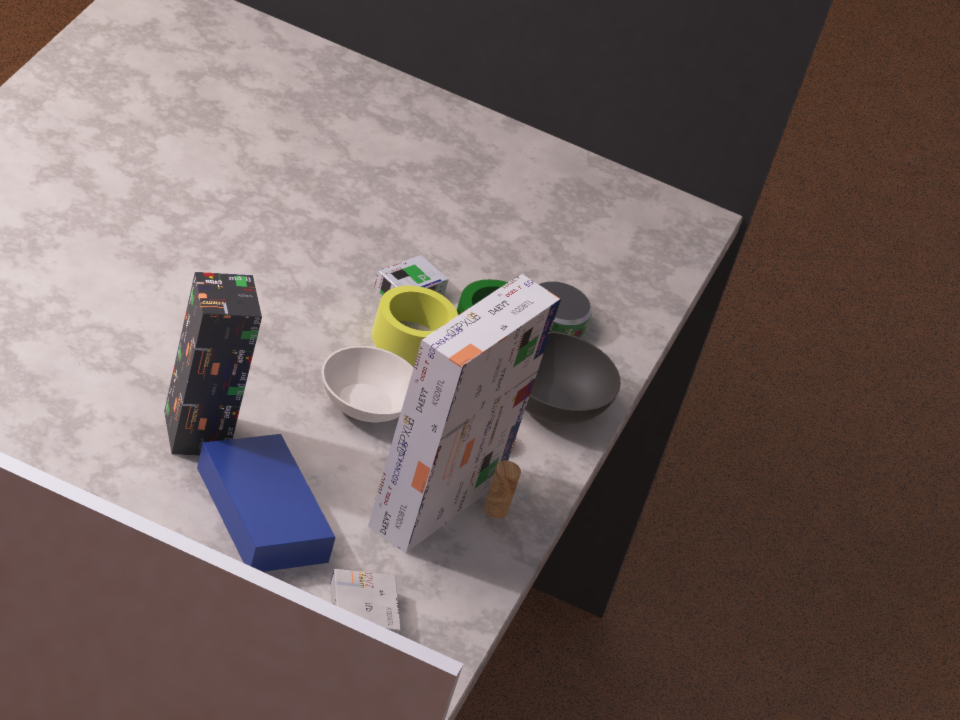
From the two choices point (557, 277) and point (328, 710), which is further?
point (557, 277)

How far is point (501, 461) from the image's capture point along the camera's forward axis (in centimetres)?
323.7

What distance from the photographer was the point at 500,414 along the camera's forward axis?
3181mm

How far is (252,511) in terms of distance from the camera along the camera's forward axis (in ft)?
10.200

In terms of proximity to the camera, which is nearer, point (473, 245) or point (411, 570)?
point (411, 570)

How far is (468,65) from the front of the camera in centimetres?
389.3

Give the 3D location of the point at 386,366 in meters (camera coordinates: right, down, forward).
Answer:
(-0.114, 0.008, 3.387)

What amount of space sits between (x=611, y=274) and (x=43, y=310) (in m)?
0.775

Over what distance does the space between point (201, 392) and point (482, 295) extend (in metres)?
0.501

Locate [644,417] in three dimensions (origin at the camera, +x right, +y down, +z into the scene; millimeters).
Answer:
(242, 85, 4108)

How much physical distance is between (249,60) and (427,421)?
97.2 cm

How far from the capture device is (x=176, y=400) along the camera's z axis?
3.198 meters

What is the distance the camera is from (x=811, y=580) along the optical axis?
14.875 feet

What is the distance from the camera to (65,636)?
2965 millimetres

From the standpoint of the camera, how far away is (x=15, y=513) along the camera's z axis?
2.893 metres

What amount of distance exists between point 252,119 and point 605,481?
833mm

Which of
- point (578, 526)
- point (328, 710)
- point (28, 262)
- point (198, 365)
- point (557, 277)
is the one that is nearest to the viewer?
point (328, 710)

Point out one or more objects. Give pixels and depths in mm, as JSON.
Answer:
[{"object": "bowl", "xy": [572, 381], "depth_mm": 3475}]
